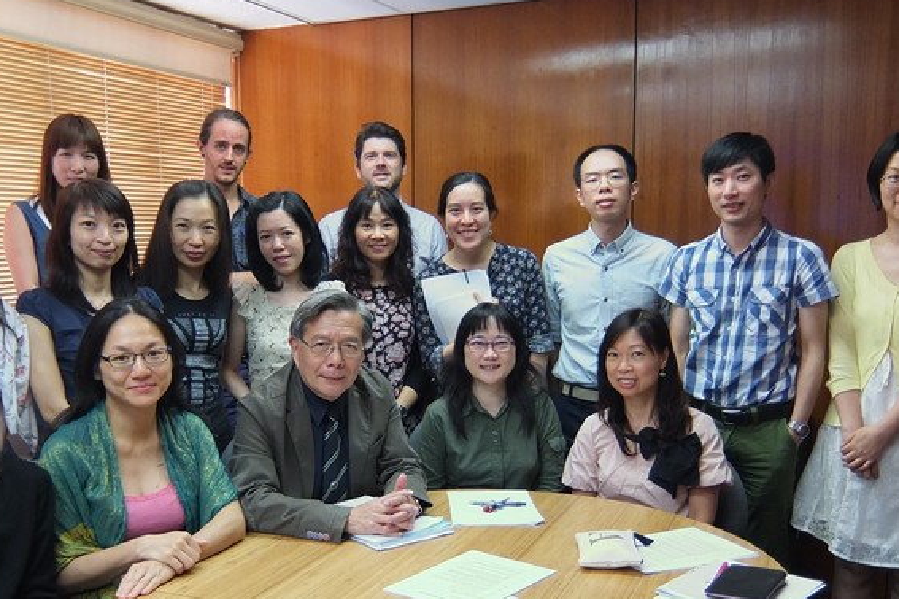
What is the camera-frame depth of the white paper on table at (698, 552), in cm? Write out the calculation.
Edges: (639, 570), (755, 550)
Real size across the line of sight: about 26.9 cm
Apparent size = sqrt((755 - 639)^2 + (570 - 550)^2) = 118 px
Focal length: about 930 px
Depth = focal length * real size / apparent size = 930 * 26.9 / 118 = 212.0 cm
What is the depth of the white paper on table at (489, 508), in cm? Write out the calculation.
Edges: (448, 508), (537, 508)
Real size across the line of sight: about 23.8 cm
Apparent size = 537 - 448 = 89 px
Depth = focal length * real size / apparent size = 930 * 23.8 / 89 = 248.7 cm
